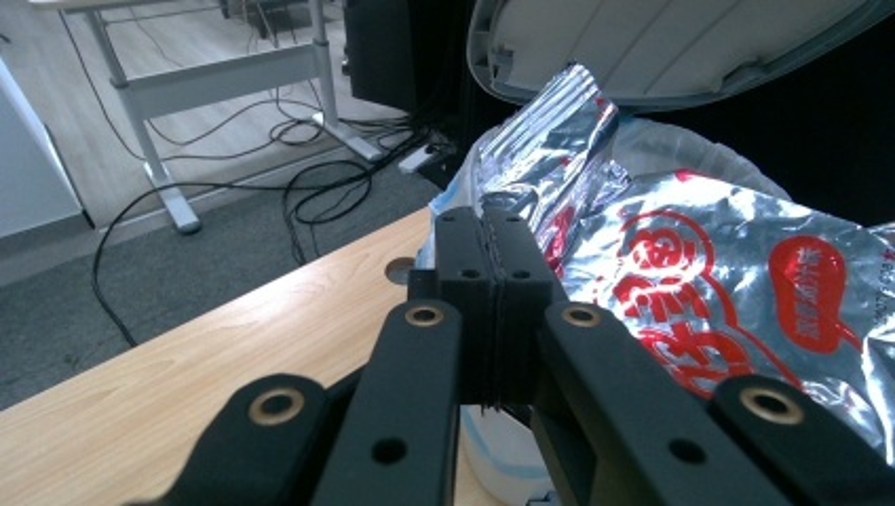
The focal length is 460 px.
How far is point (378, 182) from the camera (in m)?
1.834
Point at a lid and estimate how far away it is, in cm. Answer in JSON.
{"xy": [676, 53], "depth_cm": 27.1}
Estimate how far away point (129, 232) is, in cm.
154.5
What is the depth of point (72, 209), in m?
1.510
